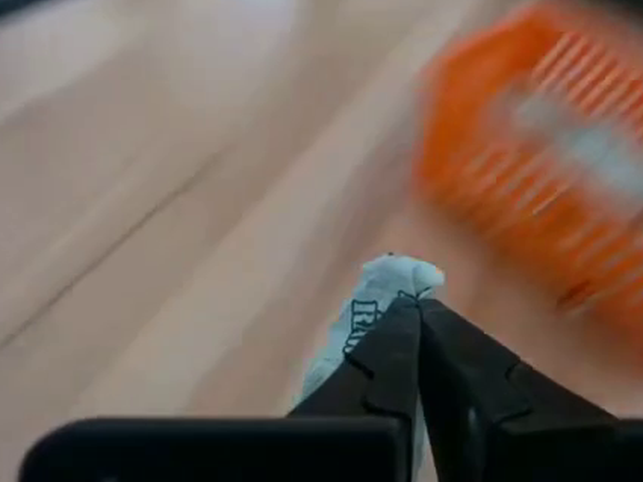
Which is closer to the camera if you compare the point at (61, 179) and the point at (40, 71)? I'd say the point at (61, 179).
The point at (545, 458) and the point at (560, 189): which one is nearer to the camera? Going with the point at (545, 458).
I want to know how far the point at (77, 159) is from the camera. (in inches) 6.9 inches or so.
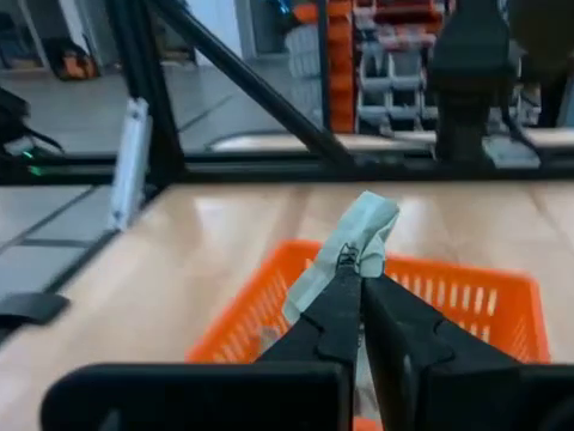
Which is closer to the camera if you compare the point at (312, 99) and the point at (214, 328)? I'd say the point at (214, 328).
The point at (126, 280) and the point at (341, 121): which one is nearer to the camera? Going with the point at (126, 280).
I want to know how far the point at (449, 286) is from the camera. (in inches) 8.5 inches or so.
